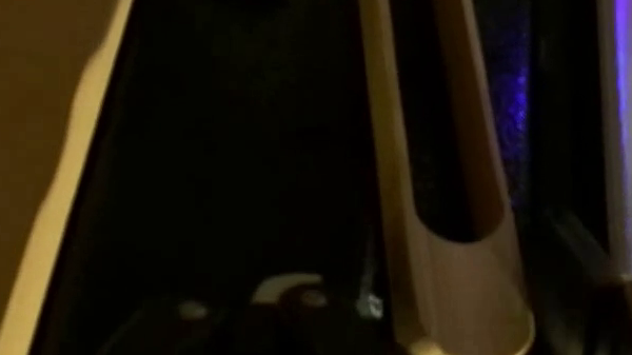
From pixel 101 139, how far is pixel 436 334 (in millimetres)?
87

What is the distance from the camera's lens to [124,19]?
18.6 centimetres

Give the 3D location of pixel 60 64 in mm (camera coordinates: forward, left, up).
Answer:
(176, 58, 25)

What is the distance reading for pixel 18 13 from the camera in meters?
0.179

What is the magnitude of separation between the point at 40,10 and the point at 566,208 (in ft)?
0.456

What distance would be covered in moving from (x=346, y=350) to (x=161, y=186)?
3.31 inches

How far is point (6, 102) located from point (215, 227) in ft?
0.174

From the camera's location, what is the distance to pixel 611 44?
225 millimetres

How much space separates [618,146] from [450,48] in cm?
5.4

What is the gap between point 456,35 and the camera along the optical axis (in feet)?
0.645

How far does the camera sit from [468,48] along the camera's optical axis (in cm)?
19.1

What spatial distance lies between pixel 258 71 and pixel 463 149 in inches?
2.14

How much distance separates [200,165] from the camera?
7.11 inches

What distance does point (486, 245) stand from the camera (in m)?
0.165

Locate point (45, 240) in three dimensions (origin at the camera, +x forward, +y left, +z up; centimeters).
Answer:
(16.0, 5.6, -1.3)

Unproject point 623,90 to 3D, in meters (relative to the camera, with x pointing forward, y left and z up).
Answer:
(0.217, -0.086, 0.024)

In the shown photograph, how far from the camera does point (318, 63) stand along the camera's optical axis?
0.198 meters

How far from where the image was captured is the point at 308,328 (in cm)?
11.2

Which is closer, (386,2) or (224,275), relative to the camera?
(224,275)
